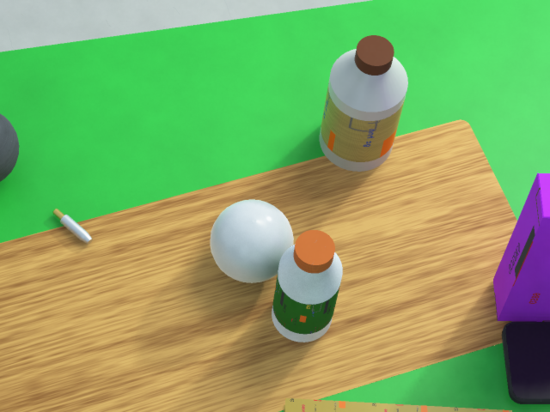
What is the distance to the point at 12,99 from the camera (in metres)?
1.325

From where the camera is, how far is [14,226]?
126.3 centimetres

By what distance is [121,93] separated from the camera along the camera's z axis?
133.6cm

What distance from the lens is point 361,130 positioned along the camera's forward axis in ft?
4.127

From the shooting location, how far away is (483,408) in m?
1.194

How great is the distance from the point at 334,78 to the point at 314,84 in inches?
4.43

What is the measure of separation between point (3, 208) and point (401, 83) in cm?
34.2

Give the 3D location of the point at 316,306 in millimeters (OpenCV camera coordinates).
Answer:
(32, 77, 1175)

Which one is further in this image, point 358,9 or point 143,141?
point 358,9

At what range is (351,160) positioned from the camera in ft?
4.259

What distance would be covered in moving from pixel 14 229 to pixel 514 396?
16.69 inches

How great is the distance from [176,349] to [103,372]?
6.0 cm

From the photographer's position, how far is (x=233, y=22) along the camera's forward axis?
138.4 cm

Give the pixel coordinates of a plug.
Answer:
[73, 227]

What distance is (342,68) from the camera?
1240 mm

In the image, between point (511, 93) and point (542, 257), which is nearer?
point (542, 257)

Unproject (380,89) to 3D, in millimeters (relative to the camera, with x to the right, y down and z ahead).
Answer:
(84, -93, 1229)

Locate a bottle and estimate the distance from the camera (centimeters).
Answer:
(363, 106), 123.3 centimeters

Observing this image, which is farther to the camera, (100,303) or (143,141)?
(143,141)
